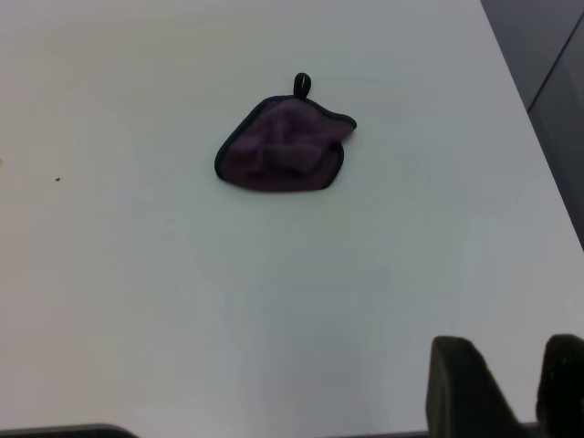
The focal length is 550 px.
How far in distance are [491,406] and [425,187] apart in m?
0.517

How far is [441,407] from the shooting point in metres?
0.105

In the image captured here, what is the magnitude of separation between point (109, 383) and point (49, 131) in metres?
0.300

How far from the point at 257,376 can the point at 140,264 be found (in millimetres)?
159

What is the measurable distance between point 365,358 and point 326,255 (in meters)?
0.107

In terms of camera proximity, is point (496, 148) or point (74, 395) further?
point (496, 148)

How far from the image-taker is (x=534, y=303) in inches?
20.69

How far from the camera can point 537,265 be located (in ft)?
1.797

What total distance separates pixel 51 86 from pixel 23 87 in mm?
32

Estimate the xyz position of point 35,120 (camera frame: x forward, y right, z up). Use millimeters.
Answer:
(627, -282, 115)

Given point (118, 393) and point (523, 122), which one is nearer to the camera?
point (118, 393)

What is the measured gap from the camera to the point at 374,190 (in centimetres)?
59.1

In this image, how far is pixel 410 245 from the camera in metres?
0.555

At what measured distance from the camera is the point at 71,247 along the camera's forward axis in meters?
0.543

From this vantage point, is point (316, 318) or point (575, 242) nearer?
point (316, 318)

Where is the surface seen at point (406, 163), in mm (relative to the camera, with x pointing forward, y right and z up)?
(611, 131, 66)

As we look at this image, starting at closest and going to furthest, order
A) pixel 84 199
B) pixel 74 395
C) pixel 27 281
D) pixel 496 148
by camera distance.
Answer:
1. pixel 74 395
2. pixel 27 281
3. pixel 84 199
4. pixel 496 148

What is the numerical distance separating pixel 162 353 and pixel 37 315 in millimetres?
121

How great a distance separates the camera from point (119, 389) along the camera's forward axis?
0.473 metres

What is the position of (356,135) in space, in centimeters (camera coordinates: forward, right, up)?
(63.1, 7.9, 10.0)

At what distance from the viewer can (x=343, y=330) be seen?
19.87 inches

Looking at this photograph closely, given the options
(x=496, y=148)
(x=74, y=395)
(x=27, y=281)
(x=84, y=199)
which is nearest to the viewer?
(x=74, y=395)

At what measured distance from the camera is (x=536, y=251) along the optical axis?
55.6cm
